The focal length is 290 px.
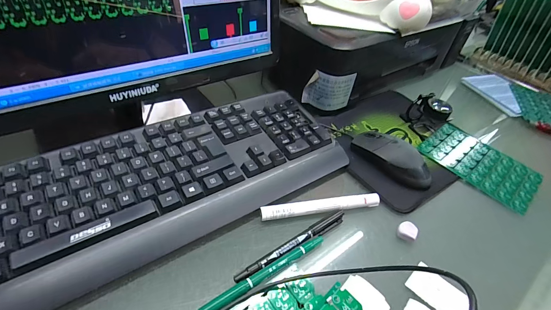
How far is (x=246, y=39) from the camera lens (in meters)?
0.409

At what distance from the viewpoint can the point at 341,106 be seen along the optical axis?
1.592 ft

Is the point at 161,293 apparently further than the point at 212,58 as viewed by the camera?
No

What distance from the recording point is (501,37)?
0.697 m

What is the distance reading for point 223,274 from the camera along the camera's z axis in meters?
0.272

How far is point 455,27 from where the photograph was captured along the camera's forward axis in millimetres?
589

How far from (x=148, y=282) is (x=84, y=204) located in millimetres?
96

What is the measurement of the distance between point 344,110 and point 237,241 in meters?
0.305

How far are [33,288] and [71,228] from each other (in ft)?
0.164

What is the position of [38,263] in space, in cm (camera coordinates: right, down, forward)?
(-19.4, 8.9, 23.7)

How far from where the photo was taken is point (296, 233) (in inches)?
12.05

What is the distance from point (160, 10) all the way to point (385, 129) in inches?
14.44

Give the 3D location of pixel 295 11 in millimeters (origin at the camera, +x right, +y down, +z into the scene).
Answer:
(33, -237, 478)

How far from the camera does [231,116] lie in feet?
1.279

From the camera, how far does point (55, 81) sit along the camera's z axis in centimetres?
30.0

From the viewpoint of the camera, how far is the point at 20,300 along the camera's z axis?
22.6 centimetres

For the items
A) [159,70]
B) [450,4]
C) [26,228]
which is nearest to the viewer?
[26,228]

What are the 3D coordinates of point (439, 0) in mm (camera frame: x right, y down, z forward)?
(365, -344, 646)

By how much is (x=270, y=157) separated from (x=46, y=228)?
0.228 metres

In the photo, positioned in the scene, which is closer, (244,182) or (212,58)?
(244,182)

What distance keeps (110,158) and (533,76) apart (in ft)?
2.848

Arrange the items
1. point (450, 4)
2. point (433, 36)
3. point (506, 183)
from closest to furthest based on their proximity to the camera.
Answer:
point (506, 183)
point (433, 36)
point (450, 4)

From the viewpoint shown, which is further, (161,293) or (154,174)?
(154,174)
